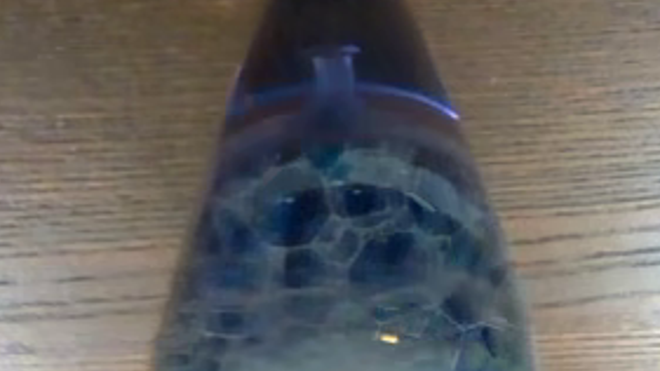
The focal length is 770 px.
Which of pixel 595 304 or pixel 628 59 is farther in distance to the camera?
pixel 595 304

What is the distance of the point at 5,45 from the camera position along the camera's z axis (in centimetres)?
17.3

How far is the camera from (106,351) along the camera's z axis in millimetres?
211

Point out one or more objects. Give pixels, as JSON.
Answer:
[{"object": "bottle", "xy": [341, 280]}]

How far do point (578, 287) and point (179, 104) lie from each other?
11.4 cm

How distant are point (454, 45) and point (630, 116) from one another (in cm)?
4.7

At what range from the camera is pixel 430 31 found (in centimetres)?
17.1

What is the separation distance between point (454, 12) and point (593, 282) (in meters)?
0.084

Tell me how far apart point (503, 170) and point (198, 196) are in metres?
0.075

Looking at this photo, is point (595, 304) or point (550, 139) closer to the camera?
point (550, 139)

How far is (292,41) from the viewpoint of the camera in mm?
169

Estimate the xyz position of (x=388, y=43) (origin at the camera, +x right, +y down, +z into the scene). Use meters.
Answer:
(0.013, -0.032, 0.169)

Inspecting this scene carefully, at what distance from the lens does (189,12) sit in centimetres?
17.0

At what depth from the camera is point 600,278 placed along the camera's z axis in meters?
0.200

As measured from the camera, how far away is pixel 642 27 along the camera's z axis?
0.558ft

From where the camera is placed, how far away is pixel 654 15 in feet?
0.554

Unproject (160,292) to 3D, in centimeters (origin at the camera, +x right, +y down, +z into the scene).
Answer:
(-4.4, 2.8, 20.2)
